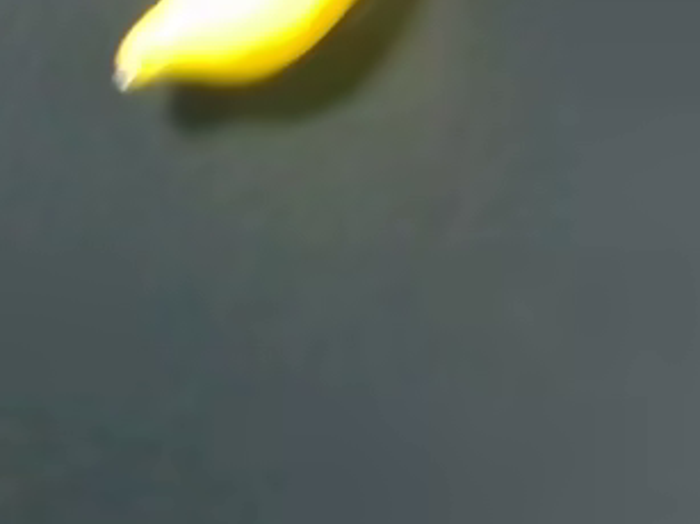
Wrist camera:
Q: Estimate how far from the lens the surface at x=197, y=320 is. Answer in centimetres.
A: about 33.1 centimetres
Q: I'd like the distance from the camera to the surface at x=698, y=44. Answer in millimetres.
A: about 346 millimetres
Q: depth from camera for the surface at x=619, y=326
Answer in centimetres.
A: about 34.1 centimetres
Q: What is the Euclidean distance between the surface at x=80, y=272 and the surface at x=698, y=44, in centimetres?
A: about 16.1 centimetres
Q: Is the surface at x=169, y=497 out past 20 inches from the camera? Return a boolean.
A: false
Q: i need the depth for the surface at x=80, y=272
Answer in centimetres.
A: about 32.8 centimetres
